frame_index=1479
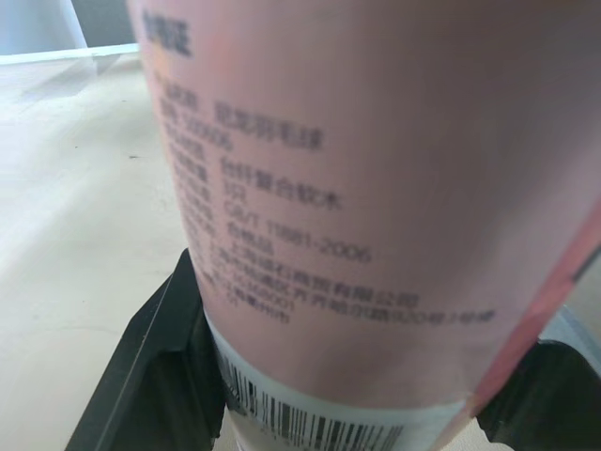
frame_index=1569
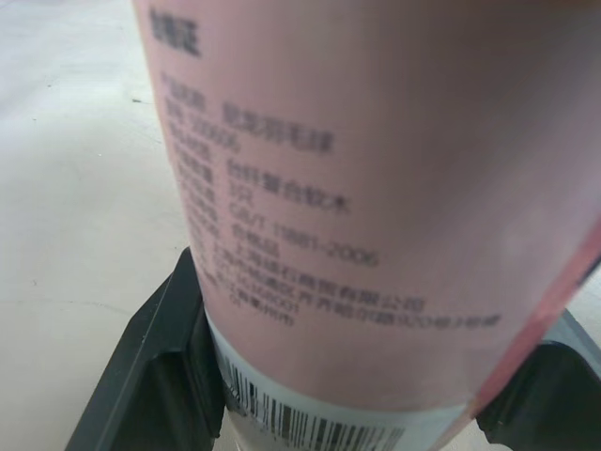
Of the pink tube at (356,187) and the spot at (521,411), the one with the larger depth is the spot at (521,411).
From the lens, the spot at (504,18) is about 3.3cm away.
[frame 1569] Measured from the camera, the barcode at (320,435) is 5.7cm away.
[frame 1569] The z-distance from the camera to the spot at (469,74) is 3.6cm.
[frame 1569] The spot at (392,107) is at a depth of 3.8cm.
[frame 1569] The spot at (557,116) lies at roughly 3.8cm from the camera.
